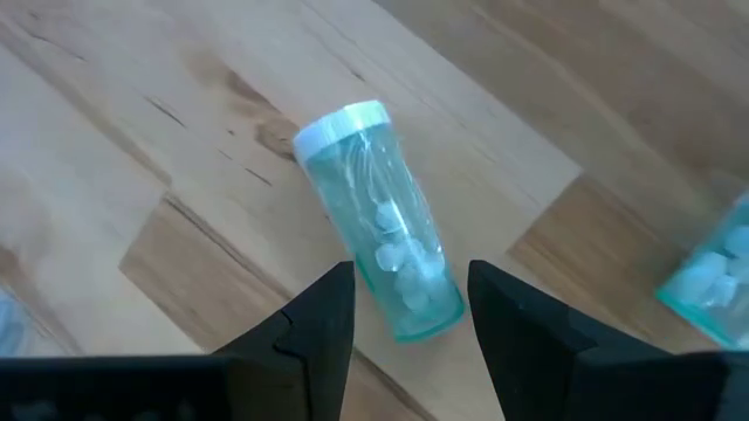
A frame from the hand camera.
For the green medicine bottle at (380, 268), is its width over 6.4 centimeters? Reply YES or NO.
NO
